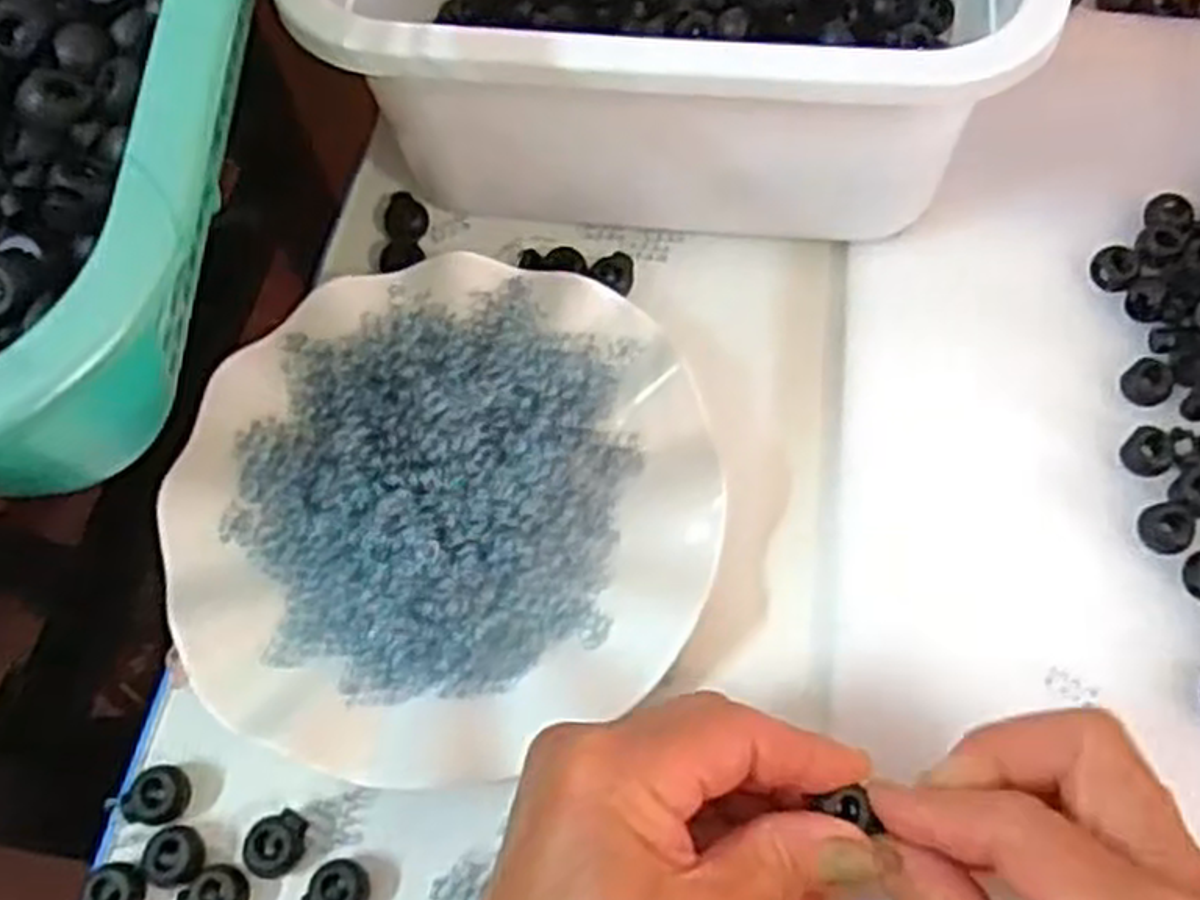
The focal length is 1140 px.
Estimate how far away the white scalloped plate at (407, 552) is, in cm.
38.8
